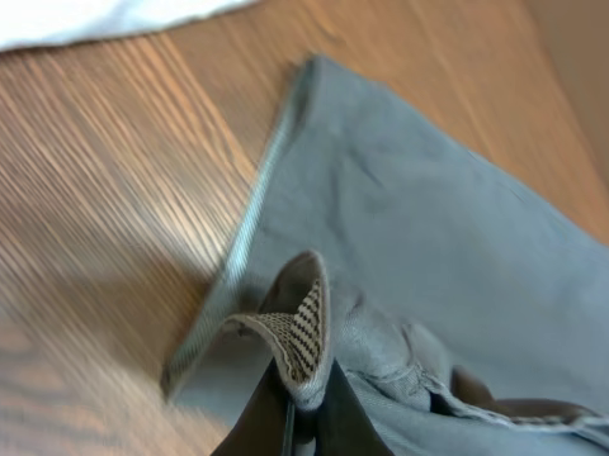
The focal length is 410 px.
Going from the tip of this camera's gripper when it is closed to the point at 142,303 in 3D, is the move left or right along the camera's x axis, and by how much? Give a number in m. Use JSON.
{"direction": "left", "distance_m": 0.092}

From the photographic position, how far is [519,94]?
0.425 m

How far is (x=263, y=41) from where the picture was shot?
287mm

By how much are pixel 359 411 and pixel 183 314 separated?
0.199m

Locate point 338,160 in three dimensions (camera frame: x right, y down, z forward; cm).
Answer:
(2.5, -5.0, 30.7)

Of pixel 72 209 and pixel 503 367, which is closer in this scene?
pixel 72 209

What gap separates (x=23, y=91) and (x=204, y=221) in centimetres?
11.7

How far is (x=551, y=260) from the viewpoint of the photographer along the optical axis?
0.424 metres

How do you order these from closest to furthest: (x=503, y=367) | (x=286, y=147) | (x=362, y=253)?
(x=286, y=147) → (x=362, y=253) → (x=503, y=367)

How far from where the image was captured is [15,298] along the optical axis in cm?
20.8

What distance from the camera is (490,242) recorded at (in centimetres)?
37.9

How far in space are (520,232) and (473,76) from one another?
158 millimetres

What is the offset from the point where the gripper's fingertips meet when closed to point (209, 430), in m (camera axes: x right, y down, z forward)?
(-0.057, 0.089, 0.153)

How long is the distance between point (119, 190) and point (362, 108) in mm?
188

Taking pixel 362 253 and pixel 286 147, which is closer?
pixel 286 147

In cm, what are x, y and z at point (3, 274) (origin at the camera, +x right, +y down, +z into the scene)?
(-15.2, 2.3, 20.6)

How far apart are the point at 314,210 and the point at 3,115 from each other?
0.617ft

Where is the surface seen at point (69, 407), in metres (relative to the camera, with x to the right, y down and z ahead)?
(-0.124, 0.094, 0.215)

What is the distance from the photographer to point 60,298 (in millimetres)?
217

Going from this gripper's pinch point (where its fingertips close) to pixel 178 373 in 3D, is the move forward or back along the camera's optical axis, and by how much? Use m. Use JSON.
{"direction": "forward", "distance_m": 0.147}

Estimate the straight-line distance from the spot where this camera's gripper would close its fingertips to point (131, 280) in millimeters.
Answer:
170

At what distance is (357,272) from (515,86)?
280 mm

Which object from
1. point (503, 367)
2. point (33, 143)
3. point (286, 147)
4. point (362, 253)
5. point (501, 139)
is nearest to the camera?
point (33, 143)

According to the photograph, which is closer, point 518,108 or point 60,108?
point 60,108

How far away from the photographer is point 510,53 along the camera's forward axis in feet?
1.387

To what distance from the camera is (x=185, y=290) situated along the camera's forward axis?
0.248 meters

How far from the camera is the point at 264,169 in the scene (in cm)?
27.9
